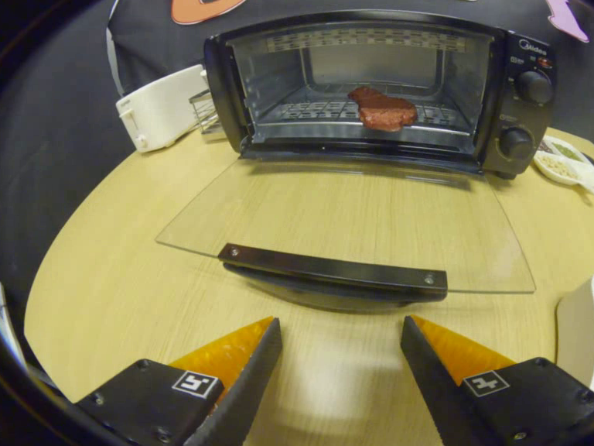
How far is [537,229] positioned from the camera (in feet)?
0.52

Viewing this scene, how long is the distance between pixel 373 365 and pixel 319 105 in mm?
347

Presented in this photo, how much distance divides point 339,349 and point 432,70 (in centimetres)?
45.2

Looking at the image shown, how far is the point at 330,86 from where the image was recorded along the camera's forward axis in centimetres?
38.8

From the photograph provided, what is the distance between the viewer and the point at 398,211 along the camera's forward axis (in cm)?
21.0

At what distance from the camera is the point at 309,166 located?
292mm

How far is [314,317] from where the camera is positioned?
0.15 m

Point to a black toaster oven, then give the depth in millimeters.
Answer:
(522, 90), 114 millimeters

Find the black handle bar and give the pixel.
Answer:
(332, 268)

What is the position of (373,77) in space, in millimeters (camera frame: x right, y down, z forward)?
(118, -294, 348)

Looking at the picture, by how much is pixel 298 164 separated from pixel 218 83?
0.15 meters

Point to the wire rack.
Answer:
[321,111]

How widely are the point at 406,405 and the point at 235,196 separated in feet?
0.85

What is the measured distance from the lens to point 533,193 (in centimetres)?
19.5

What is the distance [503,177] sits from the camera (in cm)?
21.3

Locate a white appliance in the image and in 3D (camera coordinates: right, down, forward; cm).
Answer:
[162, 107], at (-28.2, -25.7, 38.7)

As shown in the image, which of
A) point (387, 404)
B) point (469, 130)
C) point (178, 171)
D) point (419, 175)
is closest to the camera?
point (387, 404)

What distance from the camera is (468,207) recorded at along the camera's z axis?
0.655 feet

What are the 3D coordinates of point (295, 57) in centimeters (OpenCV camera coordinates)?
(-2.1, -32.2, 33.5)

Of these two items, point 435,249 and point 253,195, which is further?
point 253,195

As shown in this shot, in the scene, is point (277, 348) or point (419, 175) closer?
point (277, 348)
